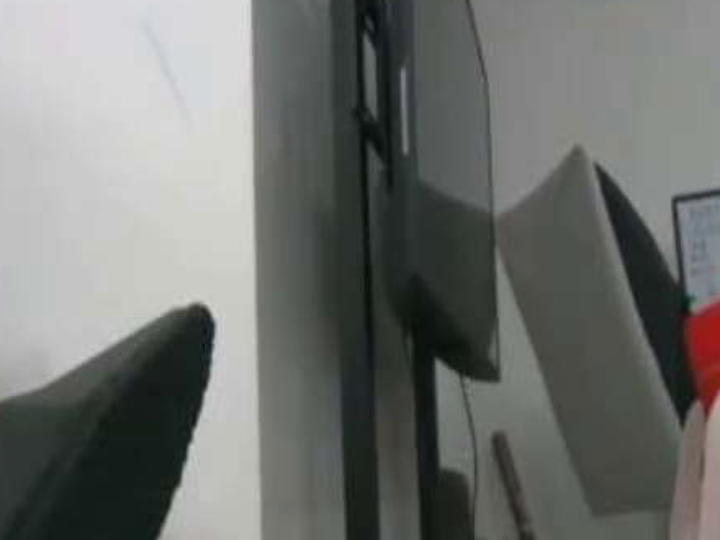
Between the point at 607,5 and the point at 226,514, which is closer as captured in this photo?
the point at 226,514

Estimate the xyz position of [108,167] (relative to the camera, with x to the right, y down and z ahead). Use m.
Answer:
(-0.337, -0.104, 1.156)

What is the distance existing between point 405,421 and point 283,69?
0.585 meters

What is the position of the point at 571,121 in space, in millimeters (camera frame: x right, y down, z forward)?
(960, -499, 3474)

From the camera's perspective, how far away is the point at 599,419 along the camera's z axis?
2023 millimetres

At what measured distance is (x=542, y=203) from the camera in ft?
6.282

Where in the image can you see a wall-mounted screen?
(434, 120)

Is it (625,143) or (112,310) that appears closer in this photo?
(112,310)

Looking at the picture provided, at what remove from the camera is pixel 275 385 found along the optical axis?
1.094 meters

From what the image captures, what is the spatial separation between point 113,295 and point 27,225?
160mm

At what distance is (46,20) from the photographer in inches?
48.17

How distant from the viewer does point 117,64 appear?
1.179 meters

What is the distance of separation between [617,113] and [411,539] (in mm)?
2374

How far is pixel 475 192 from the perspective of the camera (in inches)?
59.09

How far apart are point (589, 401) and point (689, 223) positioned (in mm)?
1201

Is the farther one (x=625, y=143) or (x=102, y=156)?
(x=625, y=143)

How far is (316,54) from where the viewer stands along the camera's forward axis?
1.350 m

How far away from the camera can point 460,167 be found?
1345 millimetres
